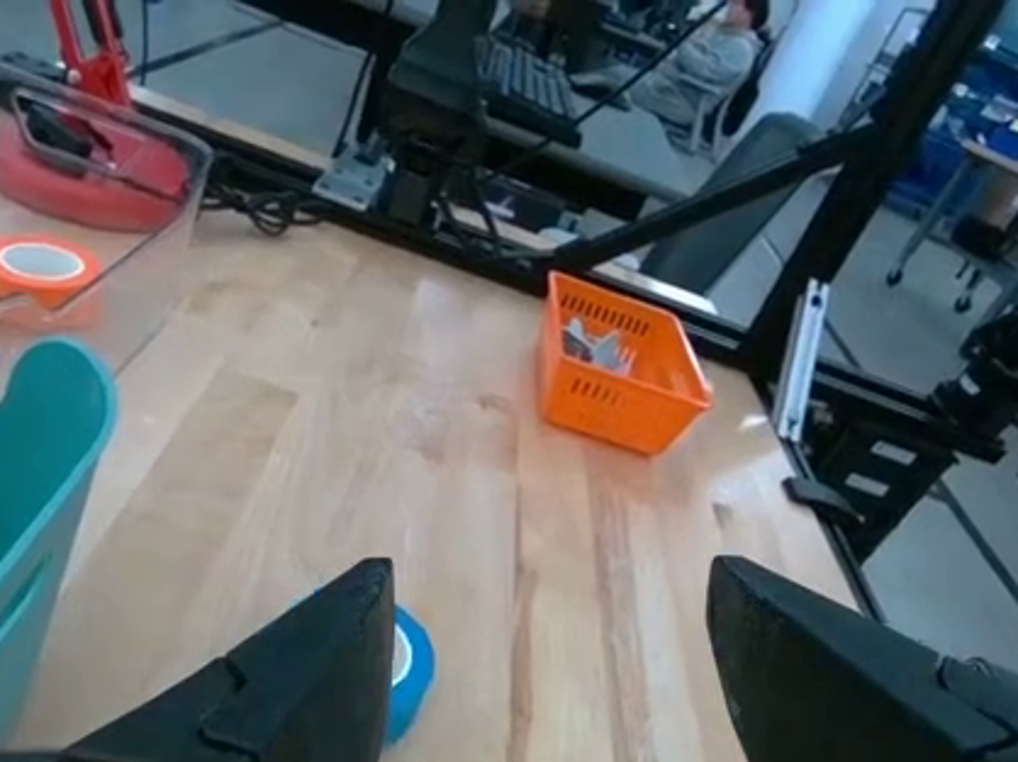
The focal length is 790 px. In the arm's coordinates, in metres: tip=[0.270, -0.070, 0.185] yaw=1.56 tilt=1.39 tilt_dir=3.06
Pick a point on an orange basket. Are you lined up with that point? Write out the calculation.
Orange basket: at (634, 410)
Going straight down, the gripper lands: below the picture
Error right in the picture: about 0.152 m
Error up in the picture: about 0.378 m
Picture right, in the arm's axes = (cos(yaw), sin(yaw)) = (cos(1.56), sin(1.56)) = (0.011, 1.000)
Picture up, in the arm's axes = (-sin(yaw), cos(yaw)) = (-1.000, 0.011)
Move = error right * picture right + error up * picture up = 0.152 * (0.011, 1.000) + 0.378 * (-1.000, 0.011) = (-0.376, 0.156) m
Goal = tip + move = (0.270, -0.070) + (-0.376, 0.156) = (-0.106, 0.086) m
Distance to move = sqrt((-0.376)^2 + 0.156^2) = 0.407 m
Lined up (within 0.02 m)? 0.407 >= 0.02, so no
